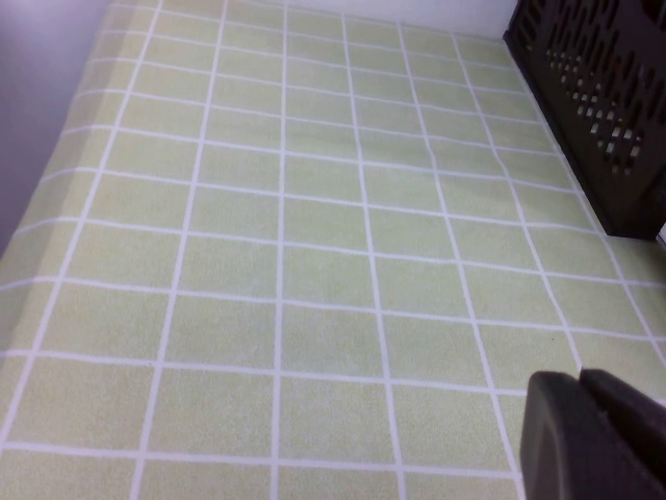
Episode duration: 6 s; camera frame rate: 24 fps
I'd like the distance from the camera to the surface at <248, 376>. Answer in m. Leave out the unit.
0.264
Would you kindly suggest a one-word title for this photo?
Grid
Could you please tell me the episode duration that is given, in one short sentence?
The episode duration is 6 s.
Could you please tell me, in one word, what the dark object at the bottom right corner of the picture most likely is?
Gripper
I'd like the distance from the camera to the surface at <16, 350>. Answer in m. Leave out the unit.
0.252
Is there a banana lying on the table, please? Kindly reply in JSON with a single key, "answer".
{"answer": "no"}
